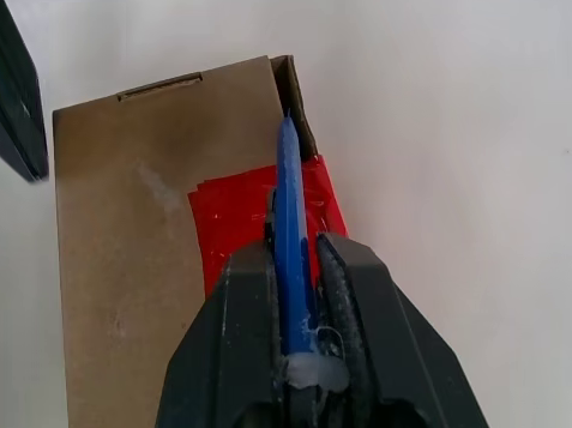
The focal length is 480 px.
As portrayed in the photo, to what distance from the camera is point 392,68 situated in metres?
0.234

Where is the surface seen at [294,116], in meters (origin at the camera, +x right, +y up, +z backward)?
(0.003, 0.031, -0.153)

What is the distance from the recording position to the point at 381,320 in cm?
6.6

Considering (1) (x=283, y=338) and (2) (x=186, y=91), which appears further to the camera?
(2) (x=186, y=91)

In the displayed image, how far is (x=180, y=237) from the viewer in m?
0.138

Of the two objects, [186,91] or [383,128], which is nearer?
[186,91]

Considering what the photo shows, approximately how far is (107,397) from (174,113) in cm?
9.1

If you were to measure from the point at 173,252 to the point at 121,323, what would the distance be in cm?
2.5

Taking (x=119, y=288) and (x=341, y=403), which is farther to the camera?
(x=119, y=288)

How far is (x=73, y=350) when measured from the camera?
0.134 m

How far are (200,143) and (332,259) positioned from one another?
86mm

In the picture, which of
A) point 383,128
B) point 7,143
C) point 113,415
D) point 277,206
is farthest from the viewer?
point 383,128

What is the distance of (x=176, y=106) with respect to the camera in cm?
16.1

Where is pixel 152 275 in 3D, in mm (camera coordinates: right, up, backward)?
(-39, -18, -138)

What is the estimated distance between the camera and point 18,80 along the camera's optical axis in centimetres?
15.0

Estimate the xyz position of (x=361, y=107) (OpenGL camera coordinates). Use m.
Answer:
(0.036, 0.051, -0.228)

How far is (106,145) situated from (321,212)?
0.078m

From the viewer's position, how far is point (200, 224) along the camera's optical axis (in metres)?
0.133

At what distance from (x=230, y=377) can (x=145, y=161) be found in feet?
0.362

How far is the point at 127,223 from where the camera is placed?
147mm

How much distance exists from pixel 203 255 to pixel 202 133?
0.046 metres

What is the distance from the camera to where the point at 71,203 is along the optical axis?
0.151m

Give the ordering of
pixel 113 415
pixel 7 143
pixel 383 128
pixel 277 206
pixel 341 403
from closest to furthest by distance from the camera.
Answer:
pixel 341 403
pixel 277 206
pixel 113 415
pixel 7 143
pixel 383 128
